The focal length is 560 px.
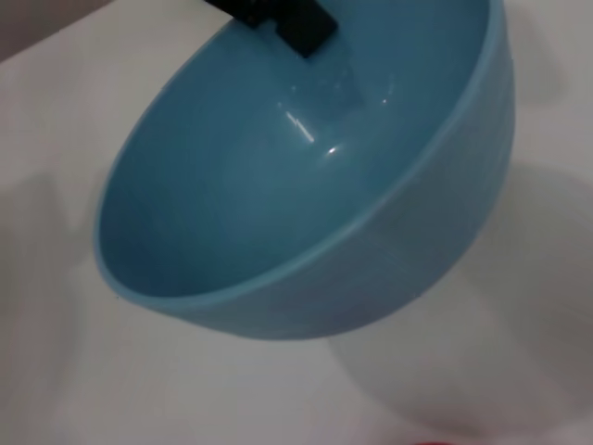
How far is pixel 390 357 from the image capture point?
25.2 cm

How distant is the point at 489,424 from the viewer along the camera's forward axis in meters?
0.22

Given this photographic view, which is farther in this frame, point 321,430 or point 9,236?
point 9,236

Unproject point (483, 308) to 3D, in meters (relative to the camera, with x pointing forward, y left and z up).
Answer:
(0.253, -0.081, -0.038)

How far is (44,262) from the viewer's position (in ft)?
1.18

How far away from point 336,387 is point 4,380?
19.4 cm

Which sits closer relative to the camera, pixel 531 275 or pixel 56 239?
pixel 531 275

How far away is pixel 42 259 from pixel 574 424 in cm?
31.1

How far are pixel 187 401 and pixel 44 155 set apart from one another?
0.818 feet

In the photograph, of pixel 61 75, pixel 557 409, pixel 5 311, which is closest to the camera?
pixel 557 409

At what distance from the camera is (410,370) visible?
0.807 ft

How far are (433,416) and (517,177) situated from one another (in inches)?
5.10

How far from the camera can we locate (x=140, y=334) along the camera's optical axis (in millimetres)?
303

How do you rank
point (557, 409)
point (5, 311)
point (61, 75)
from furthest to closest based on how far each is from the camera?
point (61, 75) > point (5, 311) > point (557, 409)

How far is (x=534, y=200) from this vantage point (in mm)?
277

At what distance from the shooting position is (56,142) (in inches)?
16.99

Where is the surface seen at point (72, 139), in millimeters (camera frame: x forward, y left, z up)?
(427, 174, 64)

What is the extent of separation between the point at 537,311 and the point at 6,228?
340 millimetres

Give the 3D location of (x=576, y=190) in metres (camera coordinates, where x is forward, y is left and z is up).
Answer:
(0.273, -0.132, 0.016)

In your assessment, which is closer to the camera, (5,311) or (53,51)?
(5,311)

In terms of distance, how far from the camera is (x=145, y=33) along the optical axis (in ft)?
1.59

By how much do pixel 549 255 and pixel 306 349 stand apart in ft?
0.39

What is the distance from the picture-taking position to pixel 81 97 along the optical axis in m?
0.46
